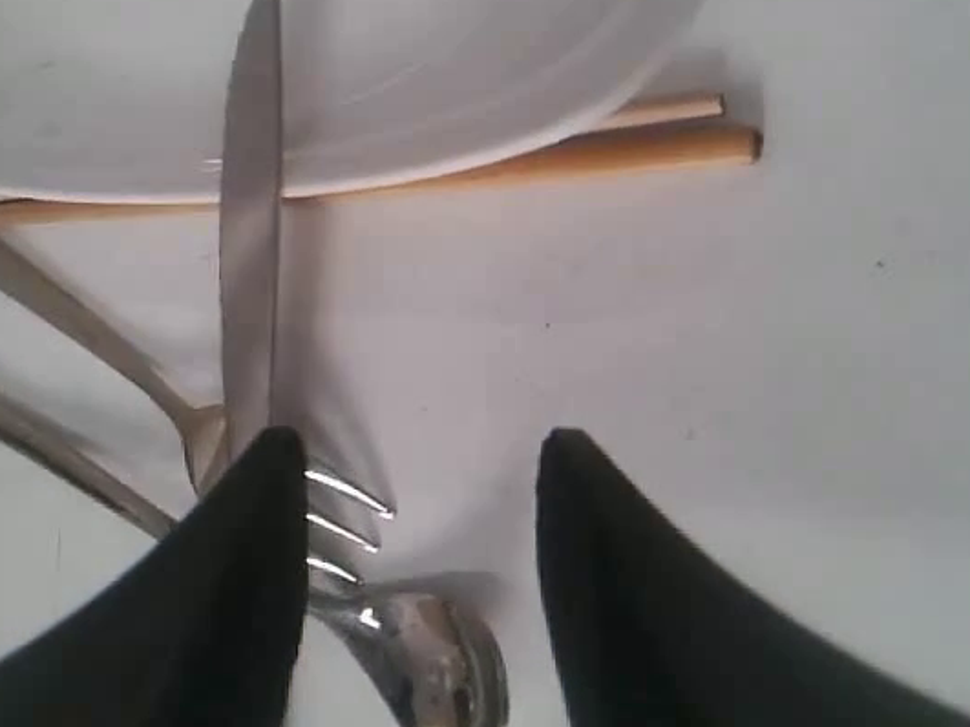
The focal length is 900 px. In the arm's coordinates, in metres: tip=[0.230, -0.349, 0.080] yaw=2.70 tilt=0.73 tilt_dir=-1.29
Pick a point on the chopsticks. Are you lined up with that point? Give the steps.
Chopsticks: at (559, 158)
Where the gripper would land, going straight down: (580, 466)
Gap right in the image ≈ -0.002 m
Gap up in the image ≈ 0.060 m
Image right, in the arm's axes = (cos(yaw), sin(yaw)) = (cos(2.70), sin(2.70)) = (-0.904, 0.427)
Image up, in the arm's axes = (-sin(yaw), cos(yaw)) = (-0.427, -0.904)
Move = gap right × image right + gap up × image up = -0.002 × (-0.904, 0.427) + 0.060 × (-0.427, -0.904) = (-0.024, -0.055) m
New position = tip + move = (0.230, -0.349) + (-0.024, -0.055) = (0.206, -0.404) m
Distance to move = √((-0.024)² + (-0.055)²) = 0.060 m
Lined up (within 0.02 m)? 0.060 ≥ 0.02, so no
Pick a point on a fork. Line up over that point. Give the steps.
Fork: at (338, 521)
Where the gripper would land, going straight down: (580, 466)
Gap right in the image ≈ -0.054 m
Gap up in the image ≈ -0.014 m
Image right, in the arm's axes = (cos(yaw), sin(yaw)) = (cos(2.70), sin(2.70)) = (-0.904, 0.427)
Image up, in the arm's axes = (-sin(yaw), cos(yaw)) = (-0.427, -0.904)
Move = gap right × image right + gap up × image up = -0.054 × (-0.904, 0.427) + (-0.014) × (-0.427, -0.904) = (0.055, -0.010) m
New position = tip + move = (0.230, -0.349) + (0.055, -0.010) = (0.285, -0.359) m
Distance to move = √(0.055² + (-0.010)²) = 0.056 m
Lined up already (within 0.02 m)? 0.056 ≥ 0.02, so no
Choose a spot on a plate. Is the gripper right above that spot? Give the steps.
Plate: at (432, 4)
Where the gripper would land, going straight down: (580, 466)
Gap right in the image ≈ -0.029 m
Gap up in the image ≈ 0.097 m
Image right, in the arm's axes = (cos(yaw), sin(yaw)) = (cos(2.70), sin(2.70)) = (-0.904, 0.427)
Image up, in the arm's axes = (-sin(yaw), cos(yaw)) = (-0.427, -0.904)
Move = gap right × image right + gap up × image up = -0.029 × (-0.904, 0.427) + 0.097 × (-0.427, -0.904) = (-0.015, -0.100) m
New position = tip + move = (0.230, -0.349) + (-0.015, -0.100) = (0.215, -0.449) m
Distance to move = √((-0.015)² + (-0.100)²) = 0.101 m
Lined up (within 0.02 m)? 0.101 ≥ 0.02, so no
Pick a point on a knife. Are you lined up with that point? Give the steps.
Knife: at (251, 221)
Where the gripper would land, going straight down: (580, 466)
Gap right in the image ≈ -0.070 m
Gap up in the image ≈ 0.051 m
Image right, in the arm's axes = (cos(yaw), sin(yaw)) = (cos(2.70), sin(2.70)) = (-0.904, 0.427)
Image up, in the arm's axes = (-sin(yaw), cos(yaw)) = (-0.427, -0.904)
Move = gap right × image right + gap up × image up = -0.070 × (-0.904, 0.427) + 0.051 × (-0.427, -0.904) = (0.042, -0.076) m
New position = tip + move = (0.230, -0.349) + (0.042, -0.076) = (0.272, -0.425) m
Distance to move = √(0.042² + (-0.076)²) = 0.087 m
Lined up (within 0.02 m)? 0.087 ≥ 0.02, so no
